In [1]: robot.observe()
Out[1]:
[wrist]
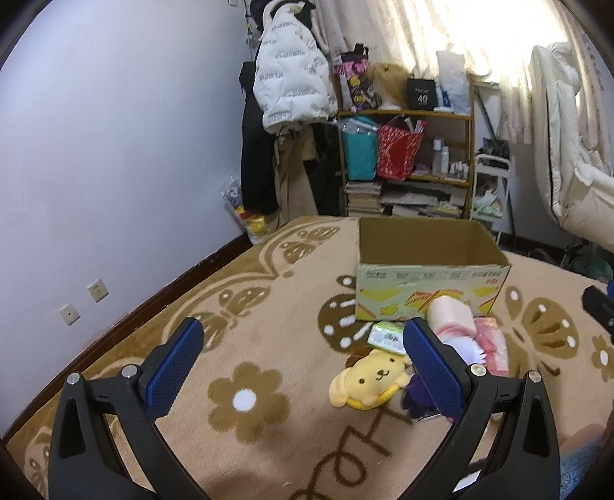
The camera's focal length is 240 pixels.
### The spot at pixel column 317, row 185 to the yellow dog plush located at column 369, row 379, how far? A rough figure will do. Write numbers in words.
forty-nine inches

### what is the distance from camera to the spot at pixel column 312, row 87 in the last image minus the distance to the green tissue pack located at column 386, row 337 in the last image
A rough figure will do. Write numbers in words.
twenty-two inches

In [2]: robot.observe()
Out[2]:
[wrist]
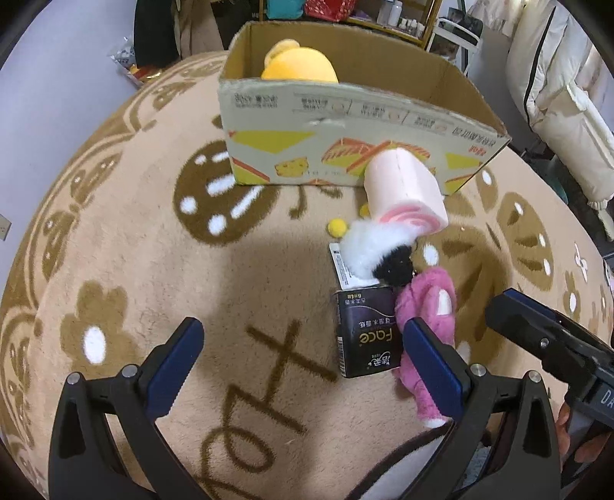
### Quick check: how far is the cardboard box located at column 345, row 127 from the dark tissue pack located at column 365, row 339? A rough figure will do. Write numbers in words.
six inches

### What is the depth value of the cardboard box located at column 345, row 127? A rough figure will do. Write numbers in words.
six inches

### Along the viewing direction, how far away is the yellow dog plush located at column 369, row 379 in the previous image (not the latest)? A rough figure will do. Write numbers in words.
ten inches

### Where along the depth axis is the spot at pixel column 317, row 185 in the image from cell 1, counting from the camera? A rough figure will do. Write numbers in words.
fifty-four inches

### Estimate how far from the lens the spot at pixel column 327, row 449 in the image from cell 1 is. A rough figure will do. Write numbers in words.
eight inches

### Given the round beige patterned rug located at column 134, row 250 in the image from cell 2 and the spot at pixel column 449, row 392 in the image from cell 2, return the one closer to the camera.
the spot at pixel column 449, row 392 in the image from cell 2

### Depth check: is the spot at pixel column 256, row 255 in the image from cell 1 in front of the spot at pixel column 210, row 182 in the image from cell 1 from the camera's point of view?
yep

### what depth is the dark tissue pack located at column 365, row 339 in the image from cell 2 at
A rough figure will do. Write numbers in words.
six inches

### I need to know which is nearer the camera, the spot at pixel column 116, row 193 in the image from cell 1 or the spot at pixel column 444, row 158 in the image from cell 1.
the spot at pixel column 116, row 193 in the image from cell 1

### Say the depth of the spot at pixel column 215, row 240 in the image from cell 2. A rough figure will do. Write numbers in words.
eight inches

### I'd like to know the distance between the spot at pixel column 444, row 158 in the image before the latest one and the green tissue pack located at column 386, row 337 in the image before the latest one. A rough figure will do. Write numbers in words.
forty-four inches

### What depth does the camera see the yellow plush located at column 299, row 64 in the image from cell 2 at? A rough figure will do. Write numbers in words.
seven inches

